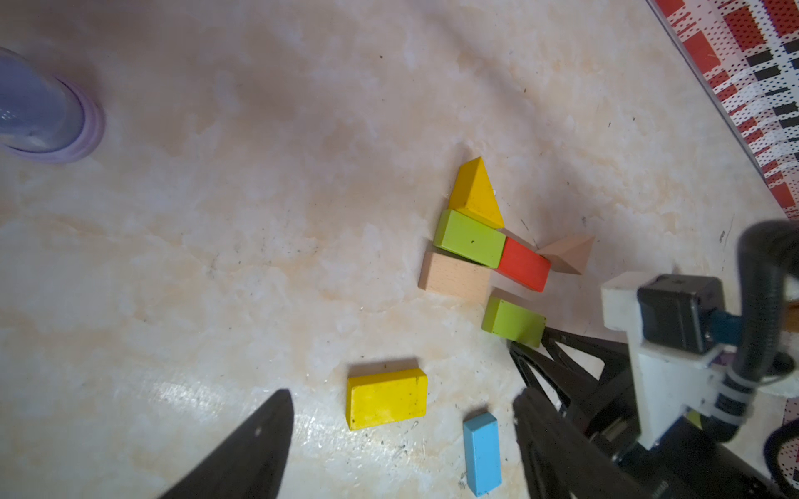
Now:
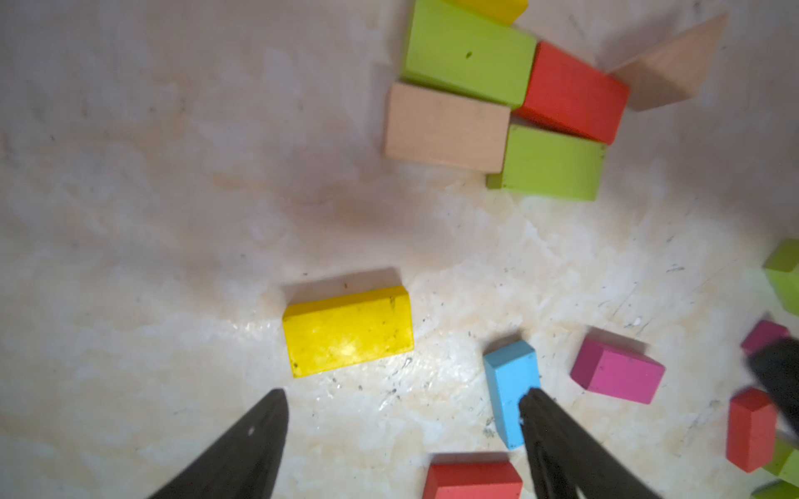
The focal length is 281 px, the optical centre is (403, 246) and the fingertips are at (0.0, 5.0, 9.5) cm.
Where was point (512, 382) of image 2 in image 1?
[481, 443]
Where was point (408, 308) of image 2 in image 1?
[425, 385]
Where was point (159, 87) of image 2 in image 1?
[306, 239]
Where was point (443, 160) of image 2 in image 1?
[454, 295]
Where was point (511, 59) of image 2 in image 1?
[493, 245]
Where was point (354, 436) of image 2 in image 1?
[372, 482]
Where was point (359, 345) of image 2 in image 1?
[393, 409]
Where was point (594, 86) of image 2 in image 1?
[534, 261]
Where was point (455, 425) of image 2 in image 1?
[440, 477]
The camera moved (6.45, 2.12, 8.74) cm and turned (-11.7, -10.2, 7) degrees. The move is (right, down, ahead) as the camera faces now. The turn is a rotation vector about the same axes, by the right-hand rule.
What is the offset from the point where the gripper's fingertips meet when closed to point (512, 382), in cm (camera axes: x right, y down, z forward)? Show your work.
In image 1: (481, 443)
Lens distortion: small
Corrected for the turn = (481, 443) rotated by (11.7, 10.2, -7) degrees = (546, 365)
Parallax in x = 546 - 512 = 34 px
Pixels from centre = 546 - 403 = 143 px
Depth = (focal length × move right - pixels from centre × move ahead) / parallax = (281 × 6.45 - 143 × 8.74) / 34 = (1812.45 - 1249.82) / 34 = 562.63 / 34 = 16.5 cm
Right of the camera ≈ 6.4 cm
Down from the camera ≈ 7.4 cm
From the fingertips = (right, down, depth) - fingertips = (6.4, 7.4, 16.5) - (0.0, 5.0, 9.5) = (6.4, 2.4, 7.0) cm
Between the fingers? no
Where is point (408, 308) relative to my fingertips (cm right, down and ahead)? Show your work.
In image 1: (425, 385)
Lens distortion: small
Corrected for the turn = (425, 385) rotated by (11.7, 10.2, -7) degrees = (486, 316)
Parallax in x = 486 - 408 = 78 px
Pixels from centre = 486 - 403 = 83 px
Depth = (focal length × move right - pixels from centre × move ahead) / parallax = (281 × 6.45 - 83 × 8.74) / 78 = (1812.45 - 725.42) / 78 = 1087.03 / 78 = 13.9 cm
Right of the camera ≈ 0.3 cm
Down from the camera ≈ 2.8 cm
From the fingertips = (right, down, depth) - fingertips = (0.3, 2.8, 13.9) - (0.0, 5.0, 9.5) = (0.3, -2.2, 4.4) cm
Between the fingers? no
